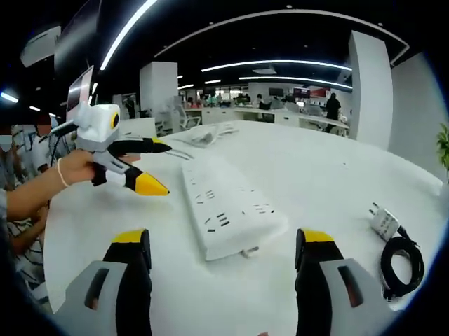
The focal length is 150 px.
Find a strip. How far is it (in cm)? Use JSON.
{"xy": [228, 203], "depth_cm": 16.4}
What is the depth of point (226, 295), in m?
0.094
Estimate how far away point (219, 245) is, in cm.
12.5
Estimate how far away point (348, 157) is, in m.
0.364
